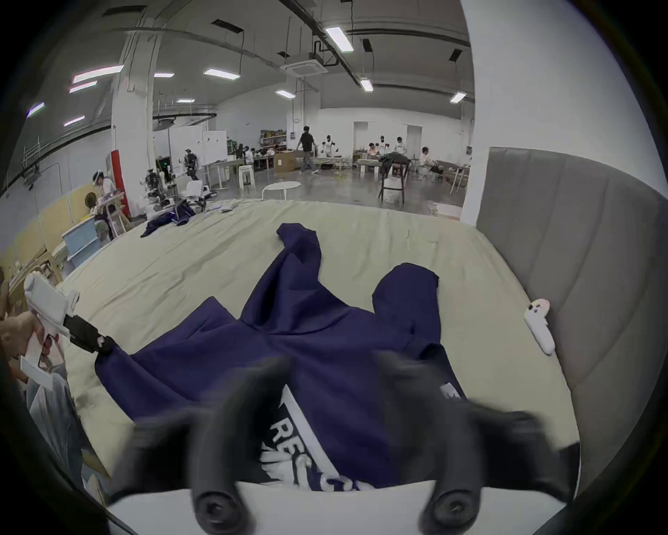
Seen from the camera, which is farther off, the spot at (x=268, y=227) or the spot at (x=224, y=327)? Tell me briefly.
Farther: the spot at (x=268, y=227)
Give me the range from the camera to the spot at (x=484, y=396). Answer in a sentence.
The spot at (x=484, y=396) sits about 192 mm away.
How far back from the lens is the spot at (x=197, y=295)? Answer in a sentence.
The camera is 366 mm from the spot at (x=197, y=295).
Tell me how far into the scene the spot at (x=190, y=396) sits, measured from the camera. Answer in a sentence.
The camera is 185 mm from the spot at (x=190, y=396).
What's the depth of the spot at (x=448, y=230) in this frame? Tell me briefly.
Estimated at 713 mm.
